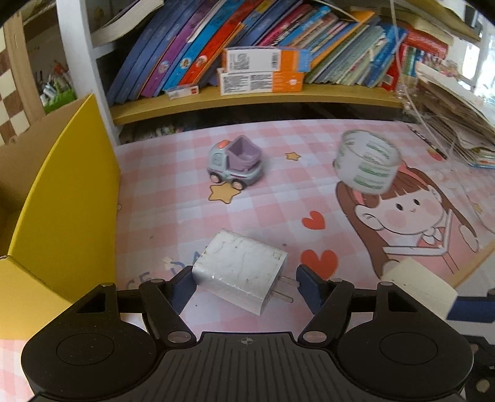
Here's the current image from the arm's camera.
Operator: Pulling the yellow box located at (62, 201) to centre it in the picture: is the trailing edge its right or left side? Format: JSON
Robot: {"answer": "left"}
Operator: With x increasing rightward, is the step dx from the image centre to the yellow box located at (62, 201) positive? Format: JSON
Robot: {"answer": "no"}
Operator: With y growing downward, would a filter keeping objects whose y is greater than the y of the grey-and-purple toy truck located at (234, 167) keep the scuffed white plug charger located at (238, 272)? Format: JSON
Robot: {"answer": "yes"}
